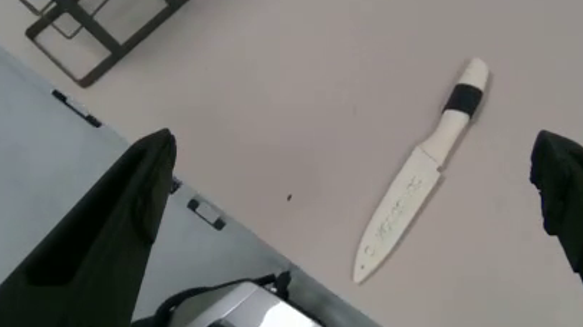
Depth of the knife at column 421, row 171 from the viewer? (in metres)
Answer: Close to 0.335 m.
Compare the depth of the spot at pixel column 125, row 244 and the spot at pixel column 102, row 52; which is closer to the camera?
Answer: Should be the spot at pixel column 125, row 244.
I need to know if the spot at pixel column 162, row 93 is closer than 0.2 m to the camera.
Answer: no
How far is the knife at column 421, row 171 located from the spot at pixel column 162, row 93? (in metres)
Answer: Roughly 0.244 m.
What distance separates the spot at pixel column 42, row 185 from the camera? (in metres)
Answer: Its depth is about 1.379 m.
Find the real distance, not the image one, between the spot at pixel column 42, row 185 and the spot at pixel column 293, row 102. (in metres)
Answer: 1.218 m
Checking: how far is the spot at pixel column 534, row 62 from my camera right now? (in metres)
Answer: Maybe 0.350 m.
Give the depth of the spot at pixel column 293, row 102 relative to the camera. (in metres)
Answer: Around 0.394 m.
